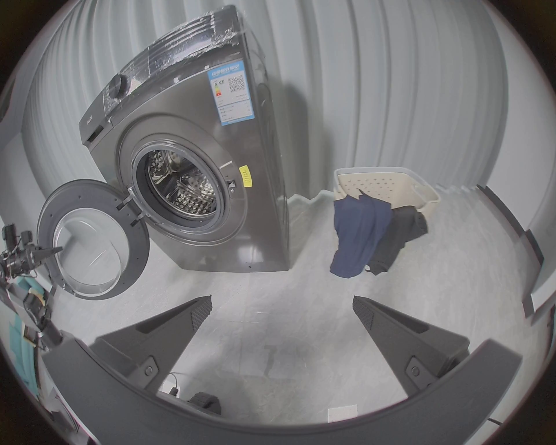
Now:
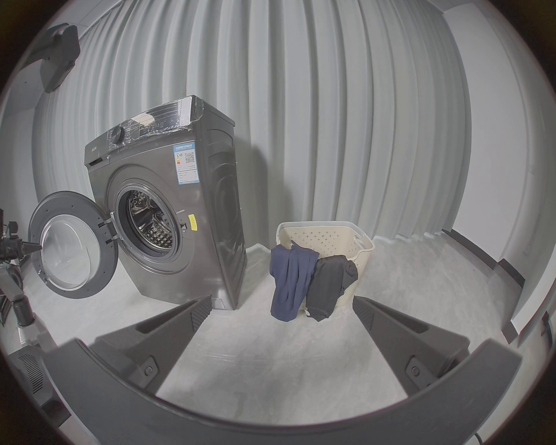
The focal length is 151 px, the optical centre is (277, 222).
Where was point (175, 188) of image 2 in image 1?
[216, 133]
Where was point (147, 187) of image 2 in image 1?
[171, 142]
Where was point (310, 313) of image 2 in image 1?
[371, 267]
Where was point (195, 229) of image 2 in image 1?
[248, 184]
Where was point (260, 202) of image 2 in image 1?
[298, 148]
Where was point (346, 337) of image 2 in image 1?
[402, 290]
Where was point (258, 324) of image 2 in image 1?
[315, 282]
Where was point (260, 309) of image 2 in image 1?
[314, 266]
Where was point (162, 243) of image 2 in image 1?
[196, 210]
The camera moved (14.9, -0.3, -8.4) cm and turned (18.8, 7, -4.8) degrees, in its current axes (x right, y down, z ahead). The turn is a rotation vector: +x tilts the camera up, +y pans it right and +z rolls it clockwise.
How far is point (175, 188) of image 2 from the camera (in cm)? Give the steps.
Match in image 1: (216, 133)
Lens distortion: too large to triangulate
Depth ≈ 37.9 cm
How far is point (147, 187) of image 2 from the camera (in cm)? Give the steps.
Match in image 1: (171, 142)
Lens distortion: too large to triangulate
Depth ≈ 38.0 cm
